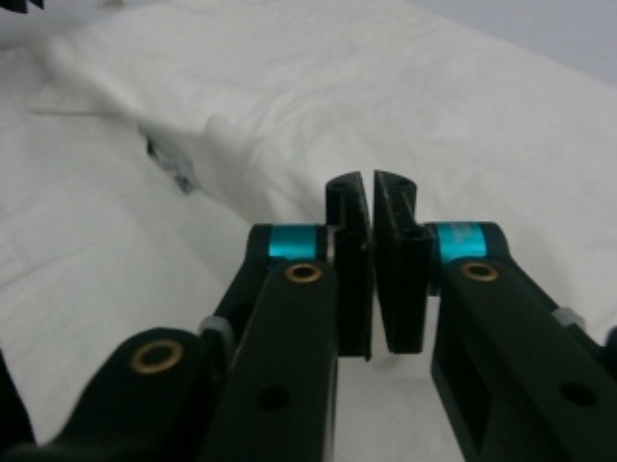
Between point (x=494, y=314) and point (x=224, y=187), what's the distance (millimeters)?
About 178 mm.
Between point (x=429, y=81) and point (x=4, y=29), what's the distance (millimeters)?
About 354 mm.
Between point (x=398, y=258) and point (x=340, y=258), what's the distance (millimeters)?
About 12 mm.
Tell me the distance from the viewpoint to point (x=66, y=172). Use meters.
About 0.24 m.
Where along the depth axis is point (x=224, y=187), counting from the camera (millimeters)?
About 222 mm.
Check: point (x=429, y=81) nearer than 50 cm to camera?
Yes.
